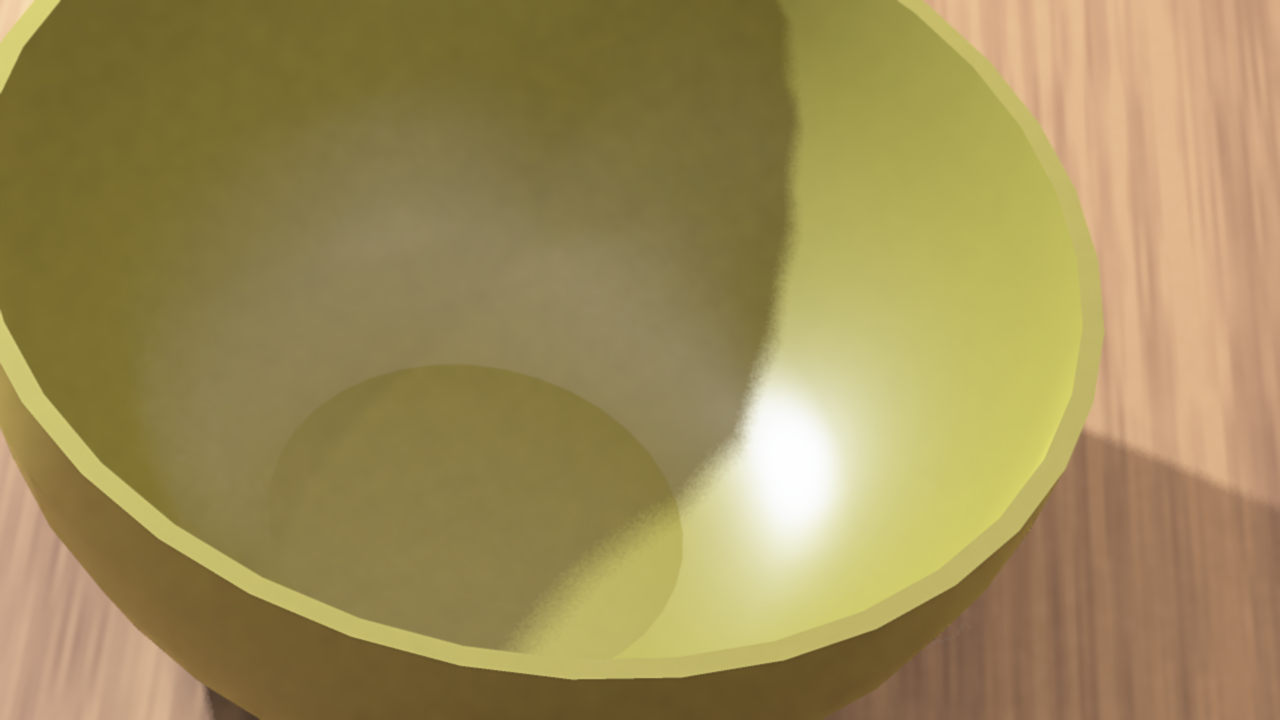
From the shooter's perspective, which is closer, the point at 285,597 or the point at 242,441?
the point at 285,597

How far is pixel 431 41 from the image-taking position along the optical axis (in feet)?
1.823

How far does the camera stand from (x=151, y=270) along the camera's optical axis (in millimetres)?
535

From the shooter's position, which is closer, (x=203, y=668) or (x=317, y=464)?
(x=203, y=668)

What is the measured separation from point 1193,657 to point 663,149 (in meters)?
0.110

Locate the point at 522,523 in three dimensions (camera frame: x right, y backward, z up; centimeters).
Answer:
(-1.7, -53.7, -2.4)

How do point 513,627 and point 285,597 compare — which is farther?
point 513,627

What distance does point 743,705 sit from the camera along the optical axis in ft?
1.490

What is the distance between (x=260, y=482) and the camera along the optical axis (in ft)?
1.751

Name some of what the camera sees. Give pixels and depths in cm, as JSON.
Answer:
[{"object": "bowl", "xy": [534, 343], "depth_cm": 56.0}]

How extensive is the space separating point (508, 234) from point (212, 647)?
12.5 cm

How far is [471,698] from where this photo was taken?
1.458 ft

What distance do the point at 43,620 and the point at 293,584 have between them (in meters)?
0.035

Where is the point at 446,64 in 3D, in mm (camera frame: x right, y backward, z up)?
(-29, -557, 44)

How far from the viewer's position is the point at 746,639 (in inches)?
20.66

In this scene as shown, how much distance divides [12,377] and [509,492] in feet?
0.340

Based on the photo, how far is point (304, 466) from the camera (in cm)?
53.8

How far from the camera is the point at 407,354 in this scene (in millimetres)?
555
